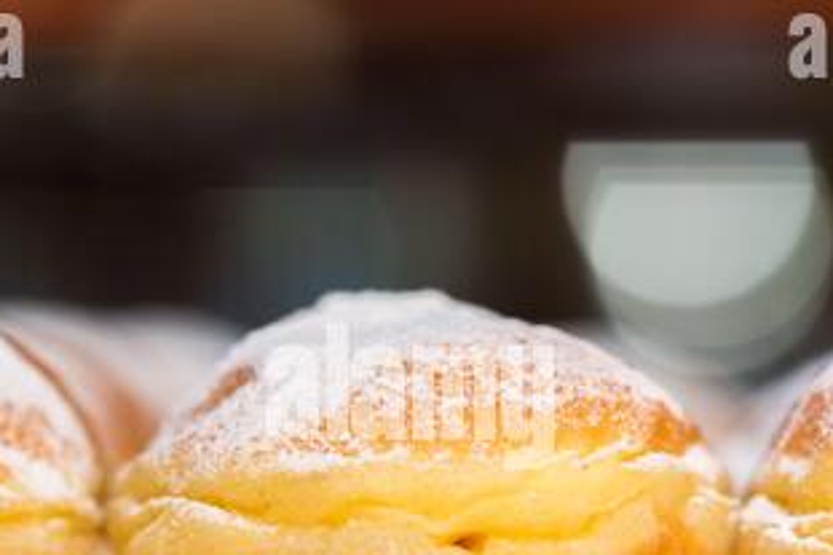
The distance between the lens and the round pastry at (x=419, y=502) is 38.7 centimeters.
